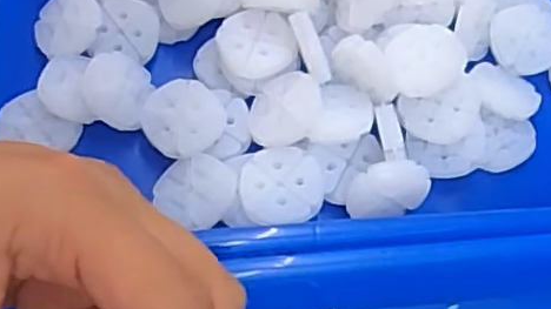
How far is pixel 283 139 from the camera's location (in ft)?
1.030

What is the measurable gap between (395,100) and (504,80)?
6.7 centimetres

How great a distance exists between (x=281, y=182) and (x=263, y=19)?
8.7cm

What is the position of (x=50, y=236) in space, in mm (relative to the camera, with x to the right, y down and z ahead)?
(-58, 21, 181)

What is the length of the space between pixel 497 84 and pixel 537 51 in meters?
0.033

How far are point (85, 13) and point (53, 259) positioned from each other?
191mm

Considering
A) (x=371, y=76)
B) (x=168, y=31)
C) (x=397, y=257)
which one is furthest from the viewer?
(x=168, y=31)

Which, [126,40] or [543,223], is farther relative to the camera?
[126,40]

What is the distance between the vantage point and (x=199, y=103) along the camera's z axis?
321mm

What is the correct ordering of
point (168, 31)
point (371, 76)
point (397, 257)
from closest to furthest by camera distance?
point (397, 257), point (371, 76), point (168, 31)

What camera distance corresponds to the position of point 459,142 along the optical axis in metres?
0.327

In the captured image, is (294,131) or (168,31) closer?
(294,131)

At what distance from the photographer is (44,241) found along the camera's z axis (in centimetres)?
18.1

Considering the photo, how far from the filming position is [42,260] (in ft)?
0.601

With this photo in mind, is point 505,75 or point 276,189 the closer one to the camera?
point 276,189

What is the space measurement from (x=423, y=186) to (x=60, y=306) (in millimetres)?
157

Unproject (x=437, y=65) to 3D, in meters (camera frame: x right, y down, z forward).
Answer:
(0.075, -0.041, 0.326)

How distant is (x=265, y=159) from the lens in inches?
12.28

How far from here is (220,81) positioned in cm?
34.6

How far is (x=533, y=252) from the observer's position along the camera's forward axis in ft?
0.967

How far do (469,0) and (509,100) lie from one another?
2.08 inches

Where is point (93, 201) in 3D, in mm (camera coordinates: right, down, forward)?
(-48, 12, 188)

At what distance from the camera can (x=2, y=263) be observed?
0.185 metres
